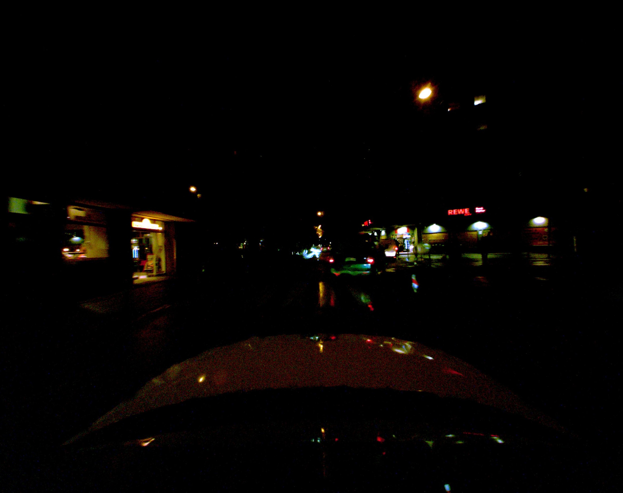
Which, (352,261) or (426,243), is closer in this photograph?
(352,261)

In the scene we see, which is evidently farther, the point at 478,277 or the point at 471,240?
the point at 471,240

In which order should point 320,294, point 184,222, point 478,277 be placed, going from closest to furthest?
point 320,294 → point 478,277 → point 184,222

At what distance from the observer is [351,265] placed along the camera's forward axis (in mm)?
9316

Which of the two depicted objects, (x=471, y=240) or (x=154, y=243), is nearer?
(x=154, y=243)

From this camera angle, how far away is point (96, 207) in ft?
26.7

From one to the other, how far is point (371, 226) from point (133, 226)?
82.1ft

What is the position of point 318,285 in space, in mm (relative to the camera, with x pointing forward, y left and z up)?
(8728, -93, -1486)

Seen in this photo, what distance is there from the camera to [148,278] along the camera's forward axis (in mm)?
5763

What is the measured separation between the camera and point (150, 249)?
38.1ft

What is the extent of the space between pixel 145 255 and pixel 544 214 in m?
30.6

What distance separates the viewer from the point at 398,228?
1141 inches

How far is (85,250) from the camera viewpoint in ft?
28.1

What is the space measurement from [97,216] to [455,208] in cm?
2898

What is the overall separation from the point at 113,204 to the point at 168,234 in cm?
481

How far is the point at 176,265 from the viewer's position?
12.6 m

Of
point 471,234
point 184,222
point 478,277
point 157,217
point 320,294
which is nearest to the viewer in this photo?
point 320,294

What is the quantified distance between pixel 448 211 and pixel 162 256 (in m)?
26.7

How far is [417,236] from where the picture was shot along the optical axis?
2702 centimetres

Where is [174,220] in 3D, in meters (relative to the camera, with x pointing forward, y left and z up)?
(12.60, 7.62, 1.31)

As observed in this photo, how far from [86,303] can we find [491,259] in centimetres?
2103

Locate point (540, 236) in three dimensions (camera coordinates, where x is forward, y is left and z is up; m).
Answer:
(22.34, -21.54, 0.79)

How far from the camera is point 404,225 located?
93.8 ft
